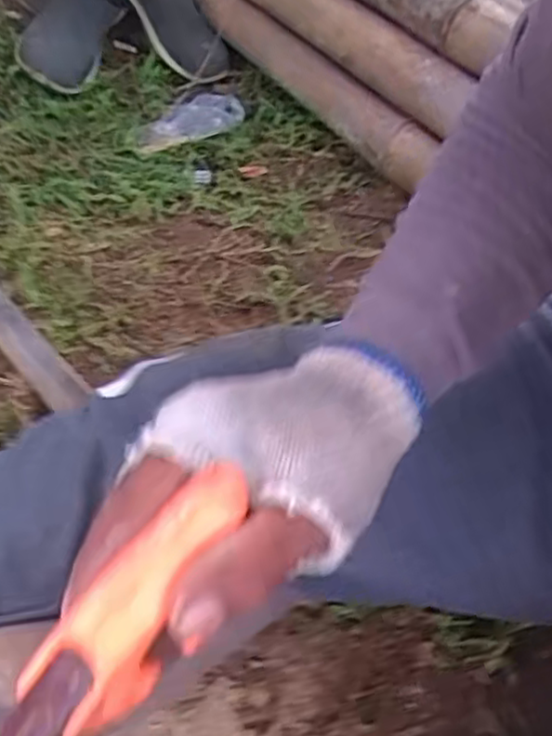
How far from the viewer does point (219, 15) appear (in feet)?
3.36

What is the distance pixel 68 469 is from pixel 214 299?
0.33m

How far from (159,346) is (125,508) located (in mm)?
438

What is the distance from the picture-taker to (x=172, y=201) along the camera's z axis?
0.84m

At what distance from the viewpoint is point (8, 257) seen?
0.71 m

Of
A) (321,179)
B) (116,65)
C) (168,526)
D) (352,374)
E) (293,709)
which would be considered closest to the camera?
(168,526)

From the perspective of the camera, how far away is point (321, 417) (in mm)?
274

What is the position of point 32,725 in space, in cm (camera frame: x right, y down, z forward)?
(-8.3, 12.1, 24.4)

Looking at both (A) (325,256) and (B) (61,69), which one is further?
(B) (61,69)

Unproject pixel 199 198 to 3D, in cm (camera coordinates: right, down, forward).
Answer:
(-9.4, -20.7, 84.8)

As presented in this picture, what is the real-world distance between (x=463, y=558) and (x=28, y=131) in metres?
0.76

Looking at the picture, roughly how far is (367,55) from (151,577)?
0.79 meters

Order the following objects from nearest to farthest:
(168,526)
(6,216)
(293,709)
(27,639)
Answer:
(168,526)
(27,639)
(293,709)
(6,216)

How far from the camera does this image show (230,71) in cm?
99.3

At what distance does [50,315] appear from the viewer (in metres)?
0.68

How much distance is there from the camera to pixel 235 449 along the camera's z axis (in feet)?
0.85

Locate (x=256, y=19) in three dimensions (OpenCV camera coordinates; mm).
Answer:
(-28, -502, 987)

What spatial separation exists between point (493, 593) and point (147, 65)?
86.3 centimetres

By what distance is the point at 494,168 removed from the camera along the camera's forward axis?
0.32m

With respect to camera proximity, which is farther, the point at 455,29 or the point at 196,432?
the point at 455,29

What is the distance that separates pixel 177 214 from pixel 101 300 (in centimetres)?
18.3

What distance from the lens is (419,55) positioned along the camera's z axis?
81.1 centimetres

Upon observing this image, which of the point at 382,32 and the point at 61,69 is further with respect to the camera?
the point at 61,69
